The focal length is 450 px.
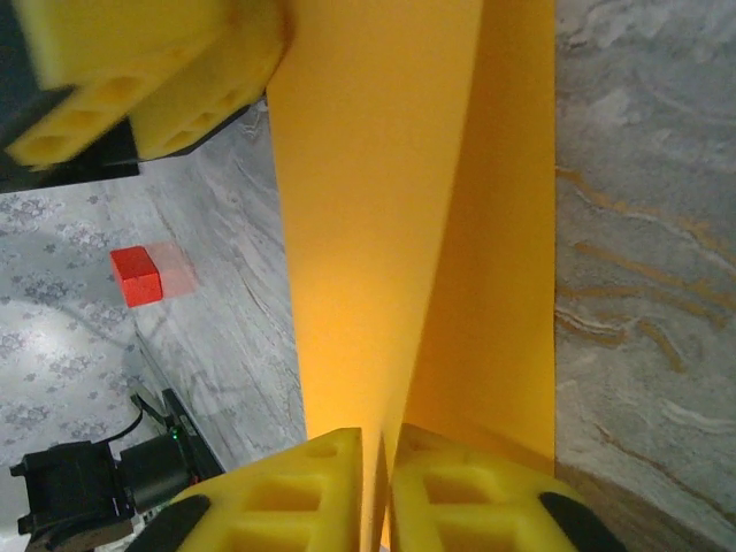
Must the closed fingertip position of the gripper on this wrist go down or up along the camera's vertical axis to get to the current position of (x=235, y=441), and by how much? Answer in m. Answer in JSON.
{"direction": "down", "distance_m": 0.079}

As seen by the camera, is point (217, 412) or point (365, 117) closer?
point (365, 117)

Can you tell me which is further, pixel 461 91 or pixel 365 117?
pixel 365 117

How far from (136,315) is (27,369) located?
0.161 m

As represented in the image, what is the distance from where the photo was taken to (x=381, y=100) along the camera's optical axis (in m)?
0.098

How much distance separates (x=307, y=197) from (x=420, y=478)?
91 millimetres

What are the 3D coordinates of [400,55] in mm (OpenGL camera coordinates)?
(6, 44, -89)

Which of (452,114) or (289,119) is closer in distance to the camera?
(452,114)

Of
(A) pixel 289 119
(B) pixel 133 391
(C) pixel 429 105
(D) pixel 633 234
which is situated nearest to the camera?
(D) pixel 633 234

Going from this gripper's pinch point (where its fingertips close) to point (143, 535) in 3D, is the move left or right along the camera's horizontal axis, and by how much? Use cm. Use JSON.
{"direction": "left", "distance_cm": 3.0}

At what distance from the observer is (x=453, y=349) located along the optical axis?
93 mm

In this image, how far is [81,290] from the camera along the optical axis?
25.11 inches

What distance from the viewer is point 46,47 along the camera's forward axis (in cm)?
7.9

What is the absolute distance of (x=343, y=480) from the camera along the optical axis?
0.068 m

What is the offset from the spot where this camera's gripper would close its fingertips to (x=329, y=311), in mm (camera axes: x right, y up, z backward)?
(-14, 25, -48)

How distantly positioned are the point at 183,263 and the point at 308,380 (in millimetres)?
182

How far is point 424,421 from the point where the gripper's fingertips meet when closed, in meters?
0.014

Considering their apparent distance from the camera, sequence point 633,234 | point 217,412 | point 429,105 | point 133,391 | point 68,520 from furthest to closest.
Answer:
point 133,391 → point 68,520 → point 217,412 → point 429,105 → point 633,234

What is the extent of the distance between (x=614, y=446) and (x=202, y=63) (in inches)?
5.14

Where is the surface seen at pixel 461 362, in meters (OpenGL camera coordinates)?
(0.019, -0.018, -0.092)

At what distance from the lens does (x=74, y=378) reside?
65.6 cm

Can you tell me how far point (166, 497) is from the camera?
0.418 metres

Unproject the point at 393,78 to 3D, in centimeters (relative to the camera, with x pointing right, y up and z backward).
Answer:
(0.5, 4.1, -9.3)

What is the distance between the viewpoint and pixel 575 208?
0.070m

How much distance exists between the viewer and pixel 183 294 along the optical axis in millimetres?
333

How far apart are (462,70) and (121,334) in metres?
0.734

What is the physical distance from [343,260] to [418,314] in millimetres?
34
